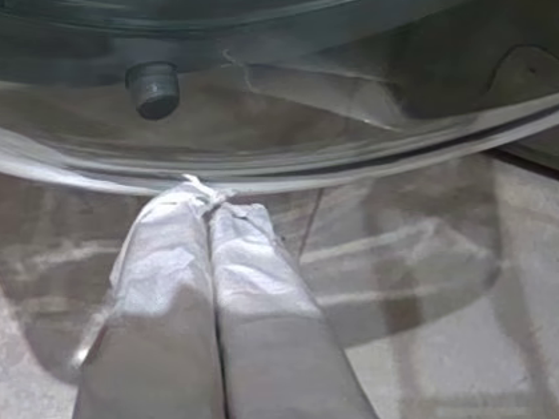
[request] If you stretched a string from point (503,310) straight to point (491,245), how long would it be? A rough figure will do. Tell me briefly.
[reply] roughly 6 cm
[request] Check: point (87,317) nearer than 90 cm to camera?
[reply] yes
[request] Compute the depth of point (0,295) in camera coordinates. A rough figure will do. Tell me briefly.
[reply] Roughly 68 cm.
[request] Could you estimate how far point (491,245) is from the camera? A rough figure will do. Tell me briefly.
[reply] Roughly 77 cm from the viewpoint.
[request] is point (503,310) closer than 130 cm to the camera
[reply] yes
